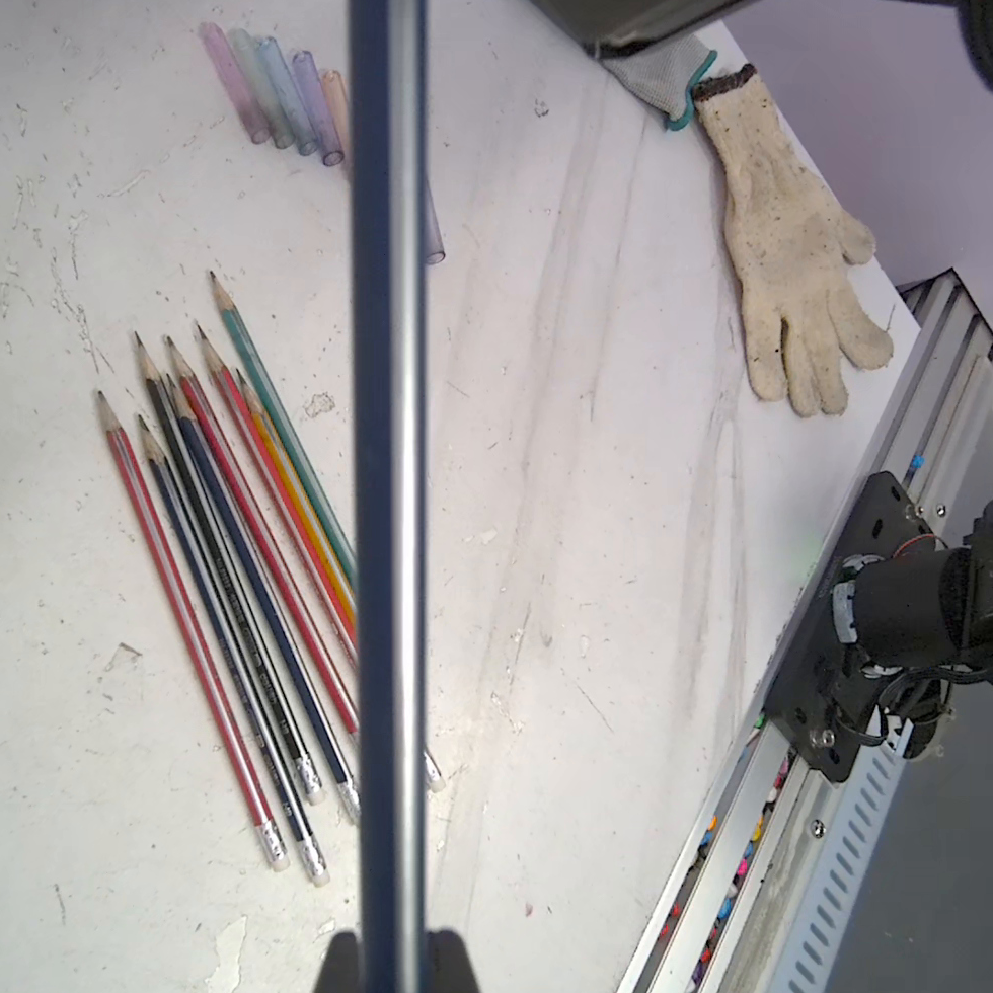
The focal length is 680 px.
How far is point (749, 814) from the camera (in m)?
0.39
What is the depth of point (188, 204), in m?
0.29
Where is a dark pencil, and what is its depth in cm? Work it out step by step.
Position in the image: (158, 456)
Opposite edges: (143, 420), (322, 884)
Apparent size = sqrt((322 - 143)^2 + (884 - 420)^2) = 497 px
Actual size ≈ 18.6 cm
Distance from the camera = focal length * actual size / apparent size = 680 * 18.6 / 497 = 25.4 cm
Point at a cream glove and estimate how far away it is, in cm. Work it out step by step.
Position in the image: (793, 236)
Opposite edges: (767, 91), (832, 413)
Apparent size = sqrt((832 - 767)^2 + (413 - 91)^2) = 328 px
Actual size ≈ 20.5 cm
Distance from the camera = focal length * actual size / apparent size = 680 * 20.5 / 328 = 42.5 cm
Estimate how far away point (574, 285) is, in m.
0.38
